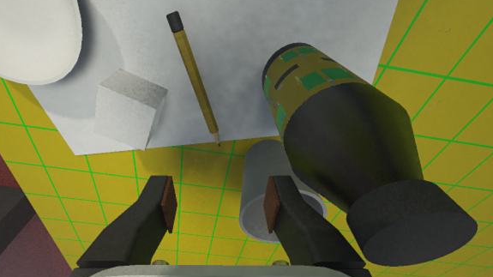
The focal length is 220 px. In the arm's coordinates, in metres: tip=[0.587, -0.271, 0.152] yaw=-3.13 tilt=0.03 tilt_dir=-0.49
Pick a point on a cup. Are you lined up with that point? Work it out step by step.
Cup: at (255, 179)
Spot straight below the gripper: (223, 98)
Offset right in the image ≈ 0.029 m
Offset up in the image ≈ -0.045 m
Image right, in the arm's axes = (cos(yaw), sin(yaw)) = (cos(-3.13), sin(-3.13)) = (-1.000, -0.012)
Image up, in the arm's axes = (-sin(yaw), cos(yaw)) = (0.012, -1.000)
Move = offset right × image right + offset up × image up = 0.029 × (-1.000, -0.012) + (-0.045) × (0.012, -1.000) = (-0.030, 0.045) m
New position = tip + move = (0.587, -0.271) + (-0.030, 0.045) = (0.557, -0.226) m
Length of the move = √((-0.030)² + 0.045²) = 0.054 m
Lined up (within 0.02 m)? 0.054 ≥ 0.02, so no
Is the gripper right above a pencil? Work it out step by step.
Pencil: at (193, 72)
Spot straight below the gripper: (223, 98)
Offset right in the image ≈ -0.027 m
Offset up in the image ≈ 0.026 m
Image right, in the arm's axes = (cos(yaw), sin(yaw)) = (cos(-3.13), sin(-3.13)) = (-1.000, -0.012)
Image up, in the arm's axes = (-sin(yaw), cos(yaw)) = (0.012, -1.000)
Move = offset right × image right + offset up × image up = -0.027 × (-1.000, -0.012) + 0.026 × (0.012, -1.000) = (0.027, -0.026) m
New position = tip + move = (0.587, -0.271) + (0.027, -0.026) = (0.614, -0.297) m
Length of the move = √(0.027² + (-0.026)²) = 0.037 m
Lined up (within 0.02 m)? 0.037 ≥ 0.02, so no
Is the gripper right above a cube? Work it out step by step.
Cube: at (129, 108)
Spot straight below the gripper: (223, 98)
Offset right in the image ≈ -0.075 m
Offset up in the image ≈ 0.009 m (measured parallel to the ground, though from here the point appears below the landing spot)
Image right, in the arm's axes = (cos(yaw), sin(yaw)) = (cos(-3.13), sin(-3.13)) = (-1.000, -0.012)
Image up, in the arm's axes = (-sin(yaw), cos(yaw)) = (0.012, -1.000)
Move = offset right × image right + offset up × image up = -0.075 × (-1.000, -0.012) + 0.009 × (0.012, -1.000) = (0.075, -0.008) m
New position = tip + move = (0.587, -0.271) + (0.075, -0.008) = (0.662, -0.279) m
Length of the move = √(0.075² + (-0.008)²) = 0.075 m
Lined up (within 0.02 m)? 0.075 ≥ 0.02, so no
